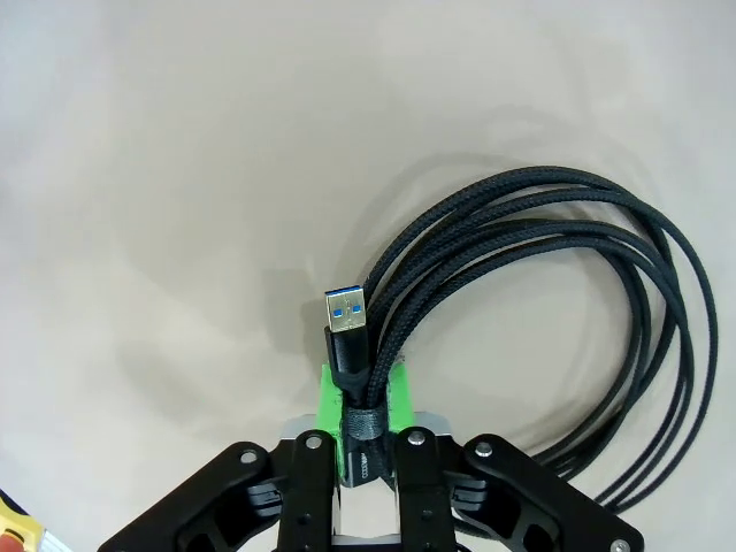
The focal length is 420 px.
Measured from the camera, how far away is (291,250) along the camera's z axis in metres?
0.140

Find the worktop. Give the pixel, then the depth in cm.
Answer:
[173,230], 13.4 cm

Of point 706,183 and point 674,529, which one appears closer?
point 706,183

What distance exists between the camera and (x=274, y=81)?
0.122 metres

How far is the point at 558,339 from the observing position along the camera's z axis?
158 mm

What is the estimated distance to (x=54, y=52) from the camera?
108mm

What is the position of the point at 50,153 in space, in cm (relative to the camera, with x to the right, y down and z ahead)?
(-12.0, -5.0, 12.1)

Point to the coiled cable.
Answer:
(575,263)

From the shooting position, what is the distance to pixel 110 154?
0.406 feet

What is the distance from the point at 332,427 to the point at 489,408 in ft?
0.265

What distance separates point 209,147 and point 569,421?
0.189m

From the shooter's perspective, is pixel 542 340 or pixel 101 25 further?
pixel 542 340

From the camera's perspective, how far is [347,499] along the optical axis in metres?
0.177

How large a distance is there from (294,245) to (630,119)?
13.8 centimetres

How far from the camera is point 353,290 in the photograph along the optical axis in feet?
0.413

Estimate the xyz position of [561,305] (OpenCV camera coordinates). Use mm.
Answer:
(78, 8, 153)

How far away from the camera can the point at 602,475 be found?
0.620ft

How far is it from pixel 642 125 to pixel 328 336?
0.145 m

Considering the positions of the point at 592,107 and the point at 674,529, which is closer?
the point at 592,107
